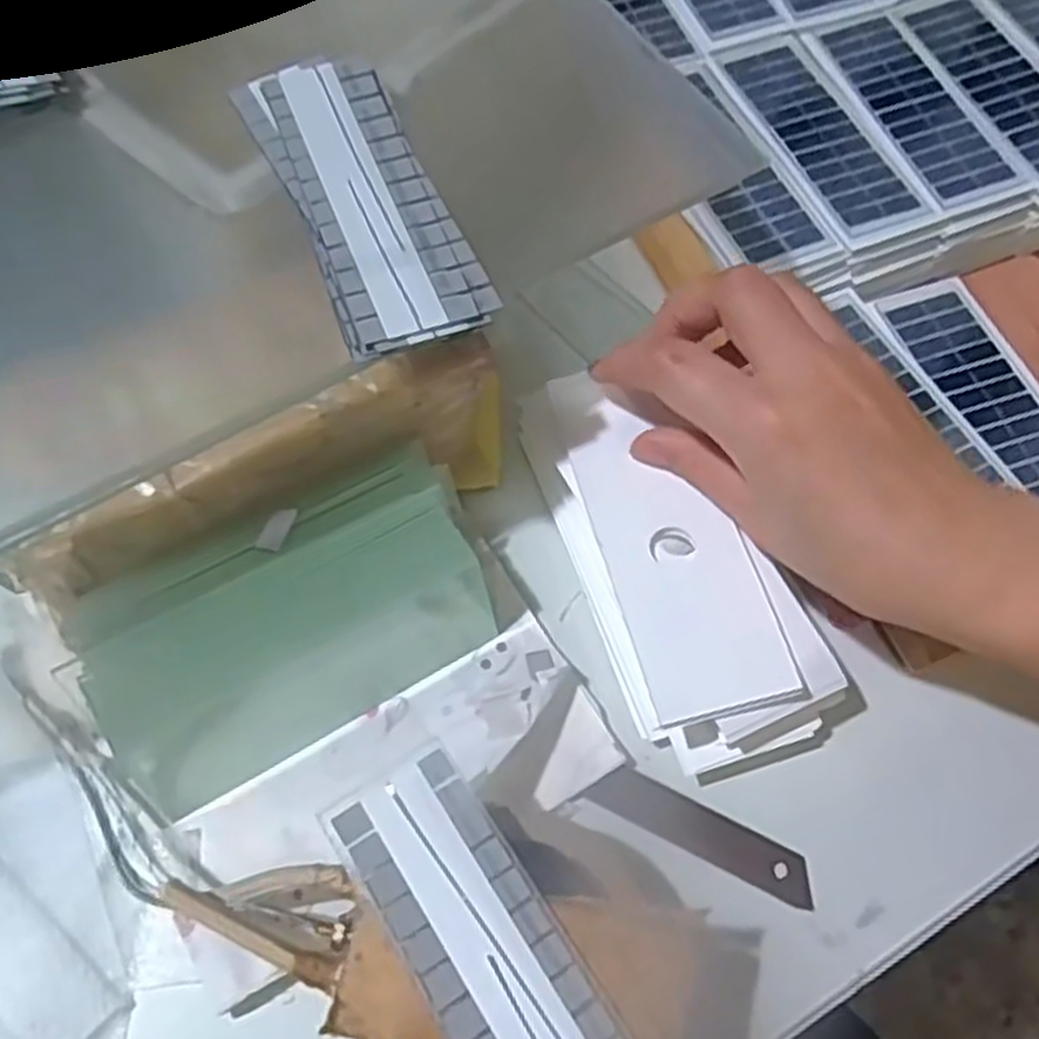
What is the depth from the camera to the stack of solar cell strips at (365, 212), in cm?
30.2
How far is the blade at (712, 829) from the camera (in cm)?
32.5
